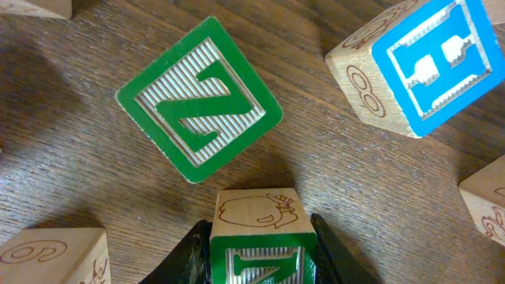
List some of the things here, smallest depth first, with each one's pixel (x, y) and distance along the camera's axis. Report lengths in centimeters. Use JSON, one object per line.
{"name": "wooden block", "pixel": [417, 64], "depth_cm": 6.5}
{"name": "blue letter block", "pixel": [446, 55], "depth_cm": 6.5}
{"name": "wooden block", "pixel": [258, 236], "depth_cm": 7.3}
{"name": "wooden block", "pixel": [69, 255], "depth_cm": 8.2}
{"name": "wooden block", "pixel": [483, 193], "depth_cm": 10.2}

